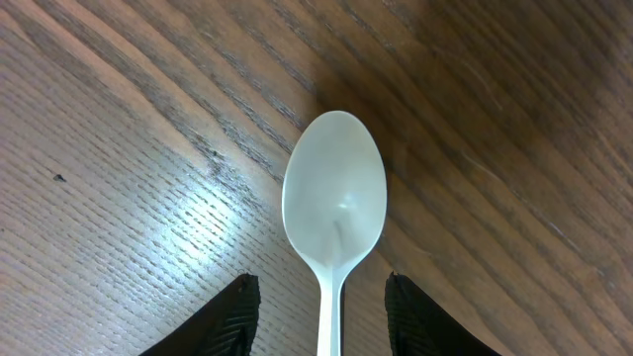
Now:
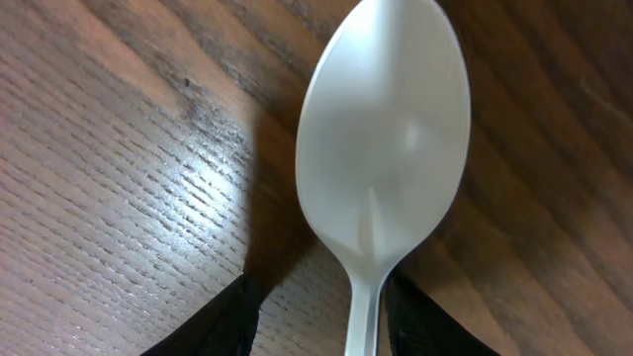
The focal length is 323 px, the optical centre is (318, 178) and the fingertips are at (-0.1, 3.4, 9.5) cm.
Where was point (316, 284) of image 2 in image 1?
[298, 288]
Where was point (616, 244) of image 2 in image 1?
[503, 259]
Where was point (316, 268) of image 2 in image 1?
[297, 275]
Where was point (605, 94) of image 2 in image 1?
[478, 160]
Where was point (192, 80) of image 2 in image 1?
[218, 152]
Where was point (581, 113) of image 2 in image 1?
[464, 171]
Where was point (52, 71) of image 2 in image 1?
[131, 146]
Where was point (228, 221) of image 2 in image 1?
[238, 242]
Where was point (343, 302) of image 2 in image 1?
[316, 300]
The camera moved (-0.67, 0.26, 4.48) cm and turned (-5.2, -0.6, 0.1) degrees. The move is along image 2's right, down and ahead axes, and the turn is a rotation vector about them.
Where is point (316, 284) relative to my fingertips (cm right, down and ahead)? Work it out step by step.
Match in image 1: (298, 288)
Lens distortion: small
With the camera's turn undone = (298, 288) rotated by (5.2, 0.6, -0.1) degrees = (302, 256)
Shift in y = 256 - 284 = -28 px
Pixels from centre = 256 - 178 = 78 px
Depth = (focal length × move down - pixels from centre × move ahead) / shift = (323 × 0.26 - 78 × 4.48) / (-28) = (83.98 - 349.44) / (-28) = -265.46 / (-28) = 9.5 cm
Right of the camera = (x - centre x) × depth / focal length = (316 - 318) × 9.5 / 323 = -0.1 cm
Down from the camera = (y - centre y) × depth / focal length = (284 - 178) × 9.5 / 323 = 3.1 cm
From the fingertips = (right, down, depth) - fingertips = (-0.1, 3.1, 9.5) - (-0.1, 3.4, 9.5) = (0.0, -0.3, 0.0) cm
Would the fingertips close on that exact spot? yes
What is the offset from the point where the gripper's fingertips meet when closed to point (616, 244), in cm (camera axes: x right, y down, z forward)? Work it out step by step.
Match in image 1: (503, 259)
Lens distortion: small
With the camera's turn undone = (503, 259) rotated by (5.2, 0.6, -0.1) degrees = (504, 229)
Shift in x = 504 - 616 = -112 px
Pixels from centre = 504 - 318 = 186 px
Depth = (focal length × move right - pixels from centre × move ahead) / shift = (323 × (-0.67) - 186 × 4.48) / (-112) = (-216.41 - 833.28) / (-112) = -1049.69 / (-112) = 9.4 cm
Right of the camera ≈ 8.8 cm
Down from the camera ≈ 2.0 cm
From the fingertips = (right, down, depth) - fingertips = (8.8, 2.0, 9.4) - (-0.1, 3.4, 9.5) = (8.9, -1.4, -0.1) cm
Would the fingertips close on that exact spot? no
